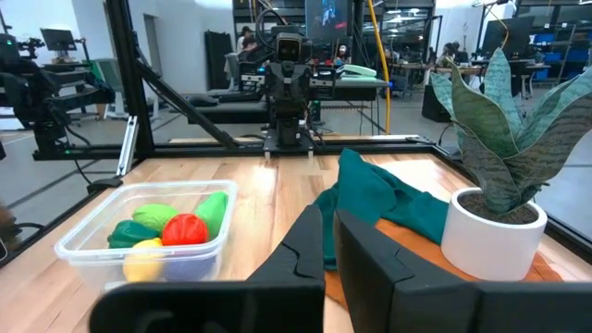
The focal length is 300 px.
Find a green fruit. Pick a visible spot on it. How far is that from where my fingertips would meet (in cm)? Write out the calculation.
Where the fingertips would meet: pixel (323, 219), depth ~ 10.9 cm
Green fruit: pixel (153, 214), depth ~ 39.4 cm
Ahead = object depth - fingertip depth = 39.4 - 10.9 = 28.5 cm
Right of the fingertips ~ -19.8 cm
Down from the fingertips ~ 4.2 cm
Distance = sqrt(ahead**2 + right**2 + down**2) = sqrt(28.5**2 + (-19.8)**2 + 4.2**2) = 35.0 cm
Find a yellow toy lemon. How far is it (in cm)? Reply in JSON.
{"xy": [142, 266], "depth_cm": 30.3}
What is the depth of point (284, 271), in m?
0.062
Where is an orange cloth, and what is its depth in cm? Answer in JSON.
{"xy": [539, 273], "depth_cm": 34.7}
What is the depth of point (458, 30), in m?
4.591
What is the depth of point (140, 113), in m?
0.711
